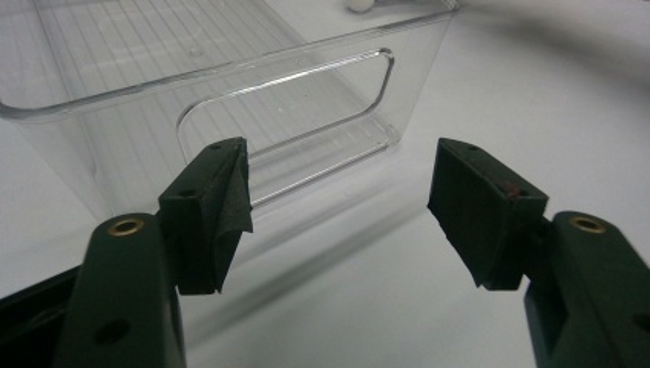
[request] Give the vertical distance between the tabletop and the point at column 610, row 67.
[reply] Around 0.0 centimetres.
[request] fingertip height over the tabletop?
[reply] Around 5.5 centimetres.
